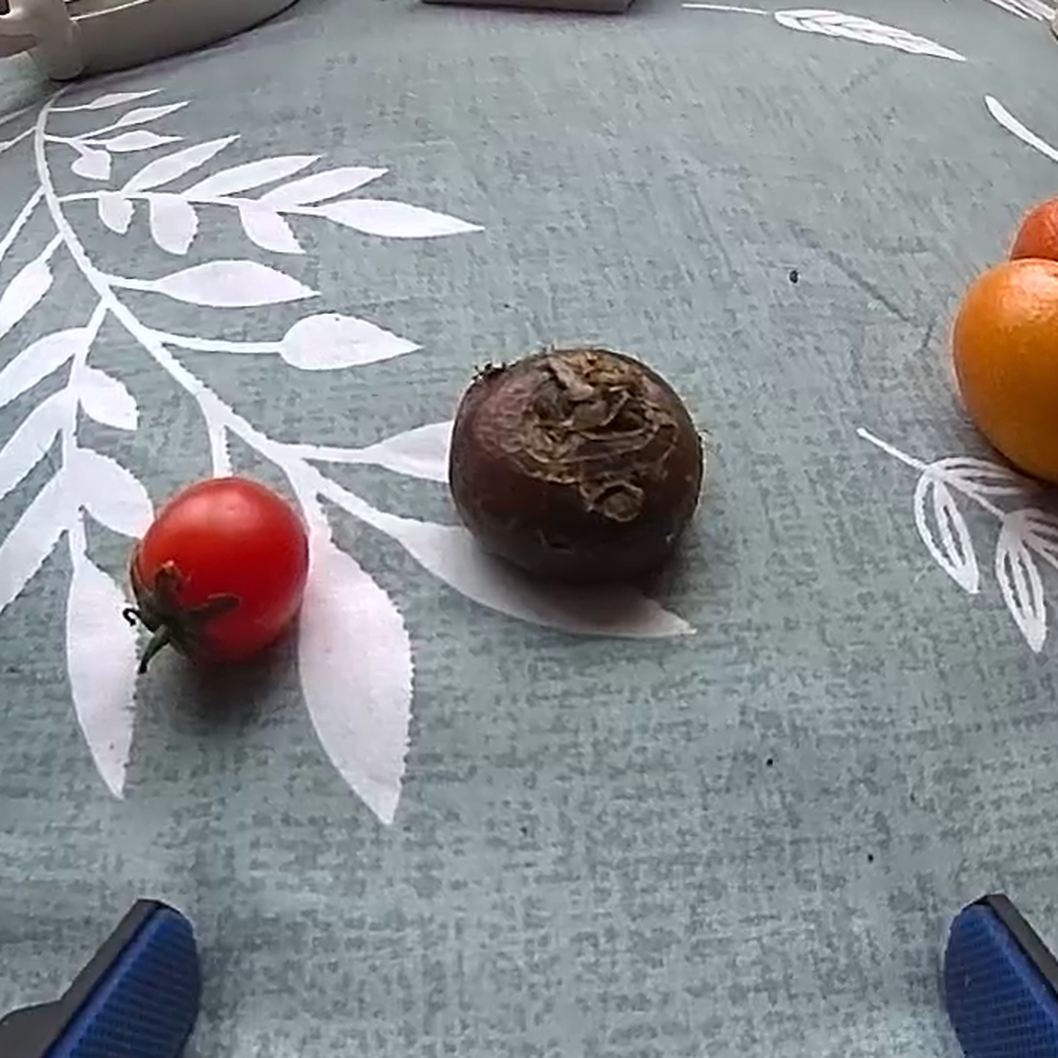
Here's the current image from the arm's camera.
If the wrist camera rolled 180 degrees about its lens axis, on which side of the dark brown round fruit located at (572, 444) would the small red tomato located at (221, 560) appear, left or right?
Right.
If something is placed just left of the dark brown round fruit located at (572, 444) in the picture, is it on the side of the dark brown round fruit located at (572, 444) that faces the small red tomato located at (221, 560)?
Yes.
